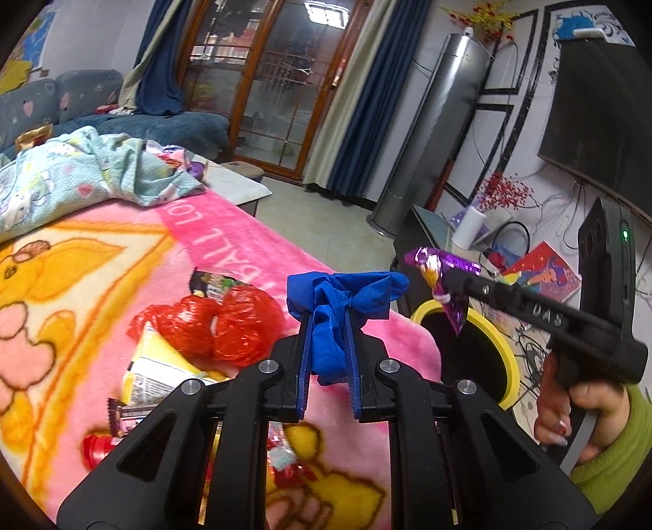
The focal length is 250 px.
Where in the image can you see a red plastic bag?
(220,326)

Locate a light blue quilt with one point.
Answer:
[82, 175]

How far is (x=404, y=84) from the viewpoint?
1656mm

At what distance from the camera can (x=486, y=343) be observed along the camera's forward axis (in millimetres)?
459

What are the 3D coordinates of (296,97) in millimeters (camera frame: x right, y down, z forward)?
(-275, -1539, 2014)

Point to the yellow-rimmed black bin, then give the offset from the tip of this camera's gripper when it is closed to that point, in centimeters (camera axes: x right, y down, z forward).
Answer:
(503, 347), offset (38.8, 15.5, 29.1)

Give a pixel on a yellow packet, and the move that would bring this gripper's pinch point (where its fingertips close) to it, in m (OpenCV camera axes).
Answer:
[159,367], offset (-0.119, 0.042, 0.008)

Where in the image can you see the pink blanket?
(228, 241)

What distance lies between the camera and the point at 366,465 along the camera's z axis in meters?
0.15

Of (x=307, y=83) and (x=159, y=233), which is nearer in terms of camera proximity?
(x=159, y=233)

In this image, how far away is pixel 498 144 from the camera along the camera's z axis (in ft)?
3.95

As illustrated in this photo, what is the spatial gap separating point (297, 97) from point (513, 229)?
2.10 meters

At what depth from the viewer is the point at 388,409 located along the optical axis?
0.06 metres

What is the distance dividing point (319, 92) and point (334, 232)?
1.36m

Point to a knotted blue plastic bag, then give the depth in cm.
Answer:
(342, 294), 12.8 cm

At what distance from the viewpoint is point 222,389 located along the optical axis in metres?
0.07

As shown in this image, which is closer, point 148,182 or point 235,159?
point 148,182

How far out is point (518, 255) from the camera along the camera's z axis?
0.91 meters

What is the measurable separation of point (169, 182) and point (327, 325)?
1.406 feet

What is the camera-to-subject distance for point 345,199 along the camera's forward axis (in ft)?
7.49

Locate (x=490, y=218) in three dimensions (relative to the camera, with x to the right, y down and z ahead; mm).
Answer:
(886, -224, 1127)

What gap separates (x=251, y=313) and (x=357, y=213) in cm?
206.7

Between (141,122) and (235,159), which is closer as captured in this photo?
(141,122)
